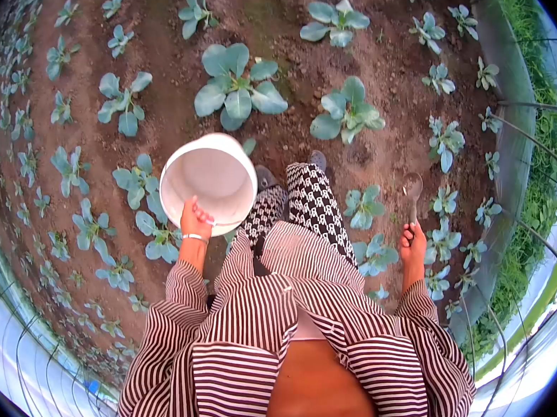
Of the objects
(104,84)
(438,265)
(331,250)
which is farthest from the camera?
(438,265)

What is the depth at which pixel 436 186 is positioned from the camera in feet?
3.742

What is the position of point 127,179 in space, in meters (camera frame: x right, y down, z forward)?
(-0.842, -0.154, 1.001)

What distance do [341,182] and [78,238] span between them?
1.824 metres

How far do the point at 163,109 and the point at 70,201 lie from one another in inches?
45.01

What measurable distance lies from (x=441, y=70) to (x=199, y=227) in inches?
56.36

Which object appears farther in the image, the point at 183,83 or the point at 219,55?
the point at 183,83

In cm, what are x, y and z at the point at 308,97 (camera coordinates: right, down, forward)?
(16.6, -58.6, 104.2)

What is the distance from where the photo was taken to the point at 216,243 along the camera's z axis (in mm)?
1413

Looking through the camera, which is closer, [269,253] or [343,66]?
[269,253]

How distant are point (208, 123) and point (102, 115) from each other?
632 mm

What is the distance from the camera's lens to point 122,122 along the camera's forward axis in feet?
2.969

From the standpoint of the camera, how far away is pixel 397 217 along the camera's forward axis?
134.7 cm

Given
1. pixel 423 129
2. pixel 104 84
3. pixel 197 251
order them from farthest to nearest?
pixel 423 129
pixel 104 84
pixel 197 251

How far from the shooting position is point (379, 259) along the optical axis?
1273 millimetres

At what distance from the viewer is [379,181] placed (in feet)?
3.869

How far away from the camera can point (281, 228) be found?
533 mm

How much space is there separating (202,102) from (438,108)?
138.1 centimetres

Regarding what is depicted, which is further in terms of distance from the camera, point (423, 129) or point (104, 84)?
point (423, 129)

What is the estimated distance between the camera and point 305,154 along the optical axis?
3.861ft

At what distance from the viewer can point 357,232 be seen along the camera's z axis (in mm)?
1316

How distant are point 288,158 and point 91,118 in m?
1.333

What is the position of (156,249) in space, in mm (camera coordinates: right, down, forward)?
(-767, 268, 1205)
